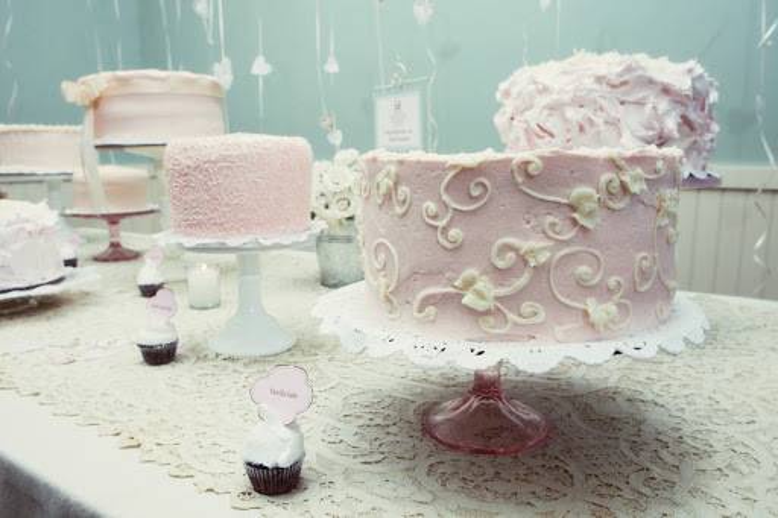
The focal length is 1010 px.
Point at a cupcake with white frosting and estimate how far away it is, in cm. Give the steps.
Position in the image: (274, 454)
Opposite edges: (269, 409), (274, 494)
Apparent span = √((274 − 269)² + (494 − 409)²) = 85 px
Real span ≈ 6.4 cm
Distance from the camera = focal length × real span ÷ apparent span = 1010 × 6.4 ÷ 85 = 76.0 cm
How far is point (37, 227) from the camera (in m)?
1.246
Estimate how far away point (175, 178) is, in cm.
105.6
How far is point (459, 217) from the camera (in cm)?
76.1
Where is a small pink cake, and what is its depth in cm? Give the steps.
Position in the image: (521, 242)
Opposite edges: (363, 242), (673, 242)
Apparent span = 673 − 363 = 310 px
Real span ≈ 23.4 cm
Distance from the camera = focal length × real span ÷ apparent span = 1010 × 23.4 ÷ 310 = 76.2 cm
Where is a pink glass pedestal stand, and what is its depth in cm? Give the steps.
Position in the image: (487, 420)
Opposite edges: (424, 413), (550, 426)
Apparent span = √((550 − 424)² + (426 − 413)²) = 127 px
Real span ≈ 10.9 cm
Distance from the camera = focal length × real span ÷ apparent span = 1010 × 10.9 ÷ 127 = 86.7 cm
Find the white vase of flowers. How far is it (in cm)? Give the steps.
Position in the image: (338, 217)
Opposite edges: (338, 152), (339, 286)
Apparent span = √((339 − 338)² + (286 − 152)²) = 134 px
Real span ≈ 18.0 cm
Distance from the camera = focal length × real span ÷ apparent span = 1010 × 18.0 ÷ 134 = 135.7 cm
